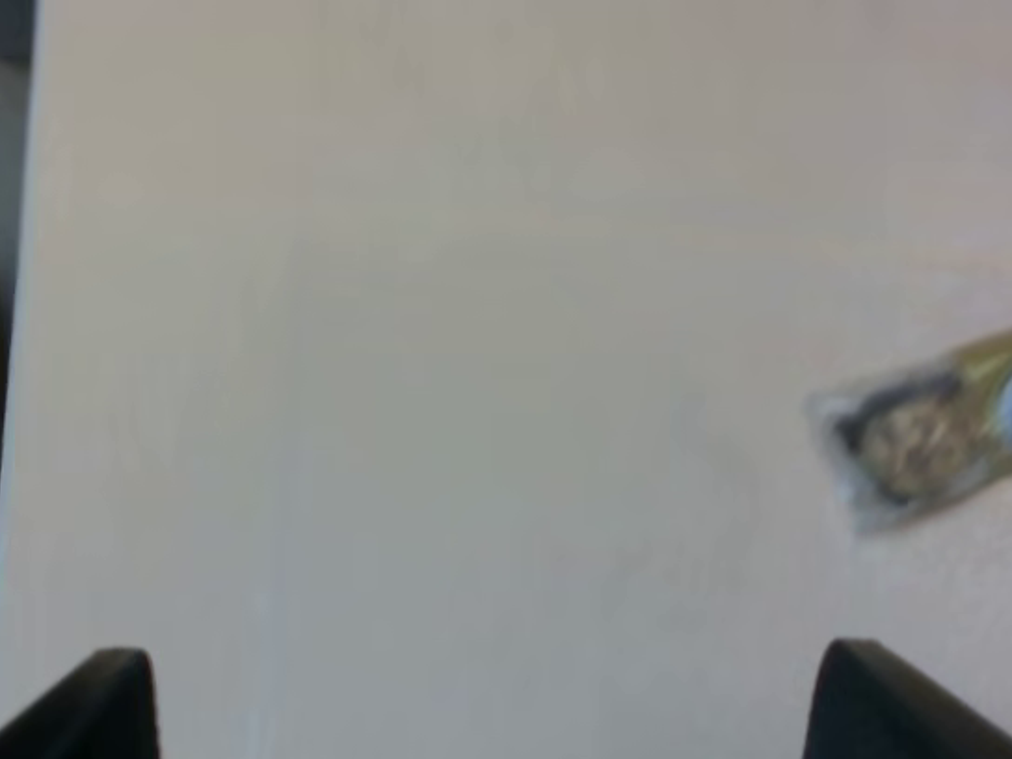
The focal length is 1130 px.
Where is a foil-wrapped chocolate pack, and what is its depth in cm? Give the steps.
Location: (934, 428)
Edges: (916, 367), (962, 498)
Apparent size = sqrt((962 - 916)^2 + (498 - 367)^2) = 139 px
True size: about 4.4 cm
Depth = focal length * true size / apparent size = 1130 * 4.4 / 139 = 35.8 cm
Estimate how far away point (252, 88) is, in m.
0.420
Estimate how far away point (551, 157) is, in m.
0.401
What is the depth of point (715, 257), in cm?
38.7
